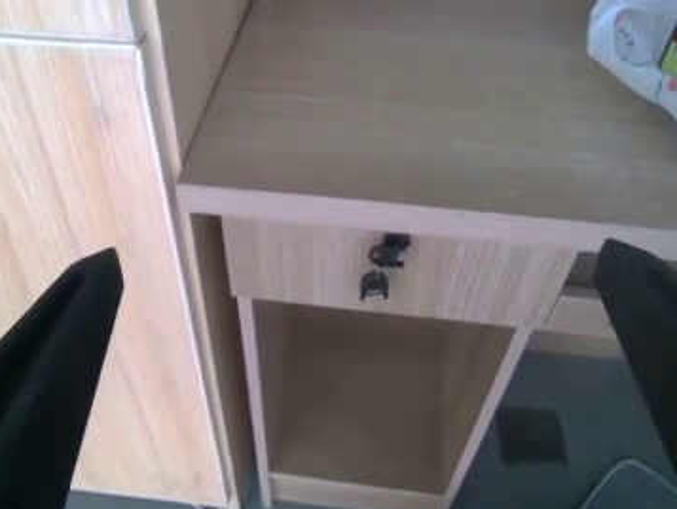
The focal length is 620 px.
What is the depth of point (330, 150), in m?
0.51
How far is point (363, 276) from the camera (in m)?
0.52
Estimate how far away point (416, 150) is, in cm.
50.7
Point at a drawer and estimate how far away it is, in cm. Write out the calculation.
Location: (484, 282)
Endpoints: (228, 259), (561, 289)
Size in pixels = √((561 - 228)² + (289 - 259)²) = 334 px
True size ≈ 28.9 cm
Distance from the camera = focal length × true size / size in pixels = 620 × 28.9 / 334 = 53.6 cm
